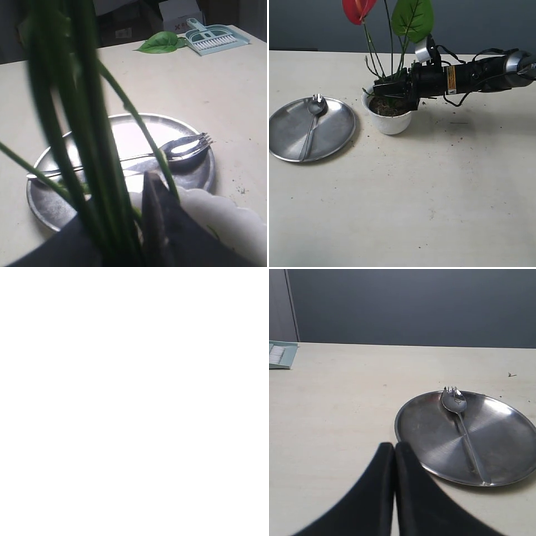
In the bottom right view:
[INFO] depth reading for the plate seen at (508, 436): 41 cm
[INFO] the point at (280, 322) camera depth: 101 cm
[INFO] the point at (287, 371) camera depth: 55 cm
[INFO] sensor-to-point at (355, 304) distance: 96 cm
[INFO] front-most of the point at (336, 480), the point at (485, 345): the point at (336, 480)
